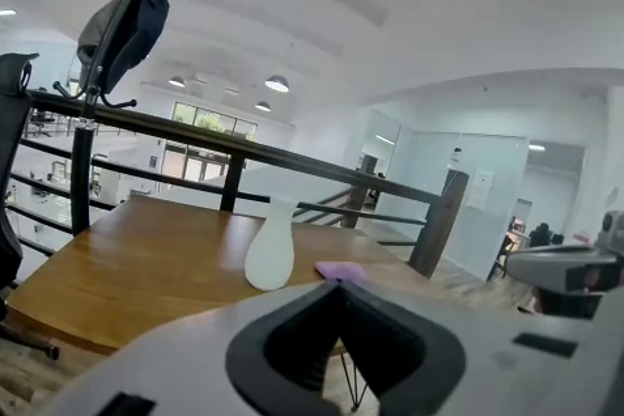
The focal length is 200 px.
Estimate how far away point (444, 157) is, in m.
3.77
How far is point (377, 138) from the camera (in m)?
4.27
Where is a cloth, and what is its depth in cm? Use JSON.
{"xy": [342, 272], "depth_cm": 50.7}
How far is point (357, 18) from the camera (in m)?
2.99
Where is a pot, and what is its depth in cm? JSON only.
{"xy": [271, 251], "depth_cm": 37.7}
